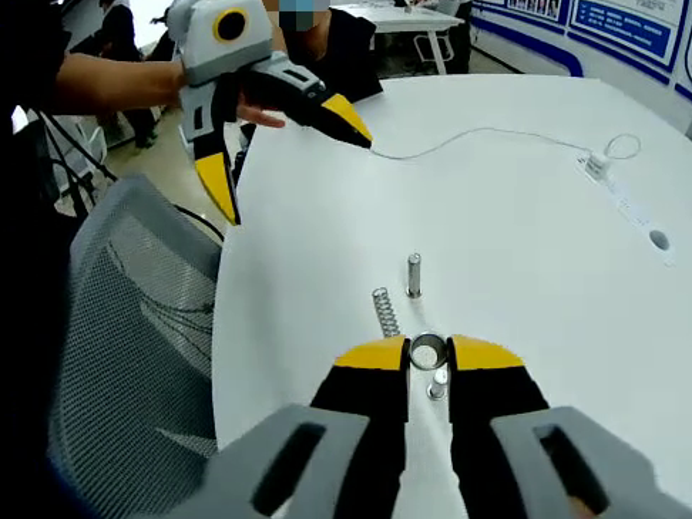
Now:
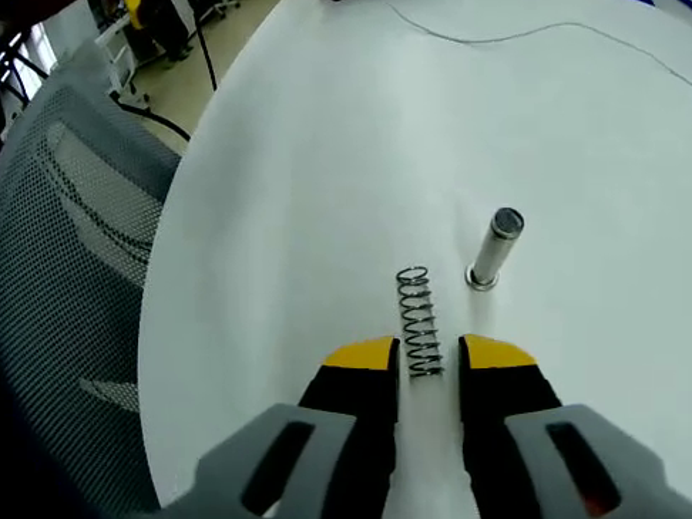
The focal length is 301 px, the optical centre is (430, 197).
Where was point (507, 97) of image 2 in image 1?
[426, 196]
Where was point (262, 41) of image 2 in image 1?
[258, 159]
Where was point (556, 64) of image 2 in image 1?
[460, 165]
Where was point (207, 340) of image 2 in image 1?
[271, 344]
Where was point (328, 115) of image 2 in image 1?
[322, 218]
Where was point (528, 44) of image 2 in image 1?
[442, 153]
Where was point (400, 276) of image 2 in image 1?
[374, 294]
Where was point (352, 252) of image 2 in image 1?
[350, 288]
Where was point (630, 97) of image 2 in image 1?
[513, 177]
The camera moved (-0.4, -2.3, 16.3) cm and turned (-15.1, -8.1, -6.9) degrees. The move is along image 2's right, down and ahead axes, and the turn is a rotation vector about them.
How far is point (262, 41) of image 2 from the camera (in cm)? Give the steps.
In image 1: (258, 159)
Lens distortion: too large to triangulate
Estimated depth ≈ 30.4 cm
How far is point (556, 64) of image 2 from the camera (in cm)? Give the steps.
In image 1: (460, 165)
Lens distortion: too large to triangulate
Estimated depth ≈ 26.8 cm
